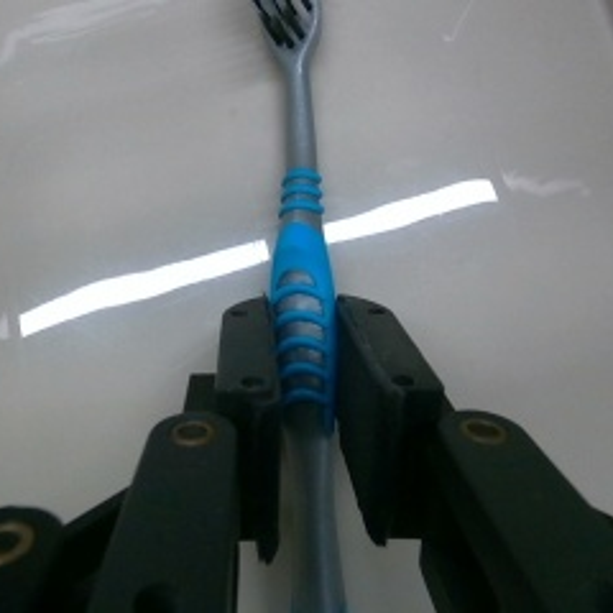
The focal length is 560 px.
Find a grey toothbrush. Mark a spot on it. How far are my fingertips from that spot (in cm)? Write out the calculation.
Where the fingertips would meet: pixel (304, 344), depth ≈ 11.4 cm
Grey toothbrush: pixel (300, 282), depth ≈ 9.2 cm
Forward = object depth - fingertip depth = 9.2 - 11.4 = -2.2 cm
Right of the fingertips ≈ -0.3 cm
Down from the fingertips ≈ -1.2 cm
Distance = √(forward² + right² + down²) = √((-2.2)² + (-0.3)² + (-1.2)²) = 2.5 cm
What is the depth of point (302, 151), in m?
0.111
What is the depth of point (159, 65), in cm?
12.4
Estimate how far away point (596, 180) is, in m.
0.119
